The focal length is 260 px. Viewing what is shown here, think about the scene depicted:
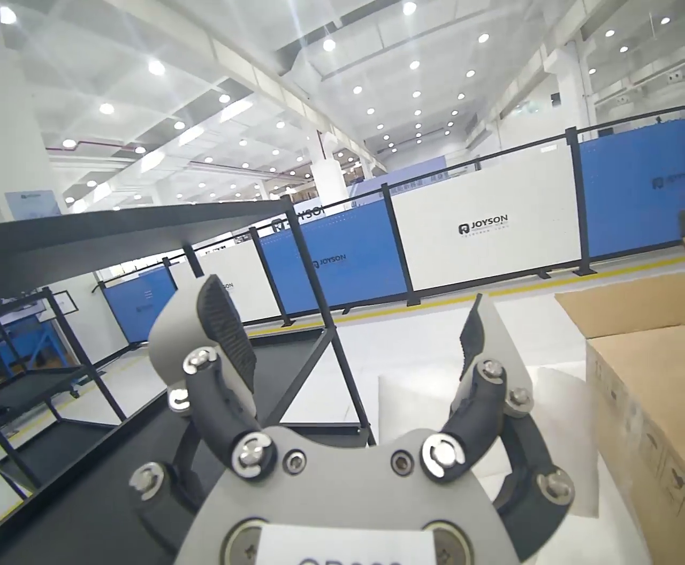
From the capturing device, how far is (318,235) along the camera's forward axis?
253.6cm

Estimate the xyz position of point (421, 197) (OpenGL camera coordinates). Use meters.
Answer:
(0.623, 0.731, -2.189)

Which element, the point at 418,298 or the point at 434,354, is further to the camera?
the point at 418,298

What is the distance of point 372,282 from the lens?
258.0cm

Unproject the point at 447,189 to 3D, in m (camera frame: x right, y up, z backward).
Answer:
(0.812, 0.775, -2.114)

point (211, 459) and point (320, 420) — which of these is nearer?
point (211, 459)

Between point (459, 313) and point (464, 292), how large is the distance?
1.428ft

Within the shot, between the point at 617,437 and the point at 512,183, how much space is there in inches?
86.64

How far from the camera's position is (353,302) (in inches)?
106.73

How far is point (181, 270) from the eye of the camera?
293.6 cm

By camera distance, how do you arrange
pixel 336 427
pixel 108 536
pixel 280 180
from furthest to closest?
1. pixel 280 180
2. pixel 336 427
3. pixel 108 536

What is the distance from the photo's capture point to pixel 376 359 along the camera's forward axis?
1.789 m

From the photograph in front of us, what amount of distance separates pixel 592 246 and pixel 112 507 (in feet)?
9.513

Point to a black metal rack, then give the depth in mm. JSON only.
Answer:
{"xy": [160, 224], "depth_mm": 316}

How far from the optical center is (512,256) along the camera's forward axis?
2.171m

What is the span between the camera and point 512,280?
238.2 centimetres

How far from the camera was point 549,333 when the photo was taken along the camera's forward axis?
60.13 inches

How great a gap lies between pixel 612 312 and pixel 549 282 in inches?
87.62
